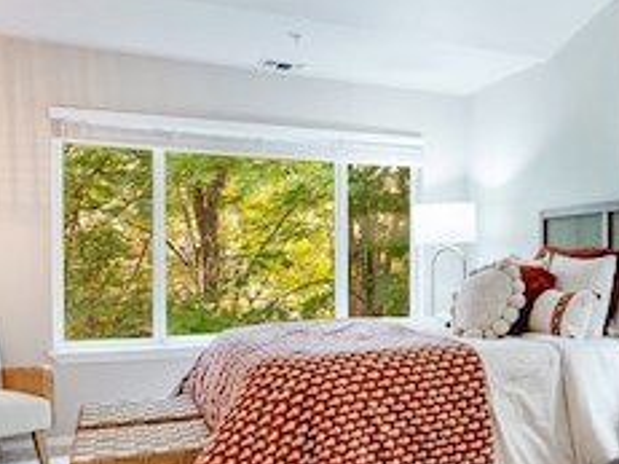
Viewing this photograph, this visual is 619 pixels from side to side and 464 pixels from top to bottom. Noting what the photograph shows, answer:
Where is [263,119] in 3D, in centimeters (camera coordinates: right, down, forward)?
(-24, -76, 516)

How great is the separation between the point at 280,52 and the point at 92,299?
195 cm

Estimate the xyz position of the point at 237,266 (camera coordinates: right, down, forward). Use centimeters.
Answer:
(-43, 26, 520)

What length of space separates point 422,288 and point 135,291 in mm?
1968

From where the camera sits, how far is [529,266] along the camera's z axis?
11.0 feet

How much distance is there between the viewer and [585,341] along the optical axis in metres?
2.77

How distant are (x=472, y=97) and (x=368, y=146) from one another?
921 mm

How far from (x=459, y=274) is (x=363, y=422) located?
319 centimetres

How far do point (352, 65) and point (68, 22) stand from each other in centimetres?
161

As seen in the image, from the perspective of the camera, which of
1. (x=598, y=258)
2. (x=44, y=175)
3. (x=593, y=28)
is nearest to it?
(x=598, y=258)

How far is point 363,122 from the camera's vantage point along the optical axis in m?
5.34

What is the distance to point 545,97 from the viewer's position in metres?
4.35

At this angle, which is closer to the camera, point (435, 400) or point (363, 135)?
point (435, 400)

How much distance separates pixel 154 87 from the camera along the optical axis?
5.00 m

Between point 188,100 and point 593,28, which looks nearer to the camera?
point 593,28

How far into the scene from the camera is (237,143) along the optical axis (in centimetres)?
515

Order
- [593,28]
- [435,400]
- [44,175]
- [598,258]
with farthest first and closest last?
[44,175] → [593,28] → [598,258] → [435,400]

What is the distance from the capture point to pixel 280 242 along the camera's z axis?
17.4 feet

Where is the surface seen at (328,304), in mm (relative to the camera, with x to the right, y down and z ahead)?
(181, 539, 5287)

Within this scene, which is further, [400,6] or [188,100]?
[188,100]

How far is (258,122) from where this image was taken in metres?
5.13

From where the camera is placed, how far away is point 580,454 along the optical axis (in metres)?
2.57

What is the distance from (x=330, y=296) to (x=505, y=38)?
2247 millimetres
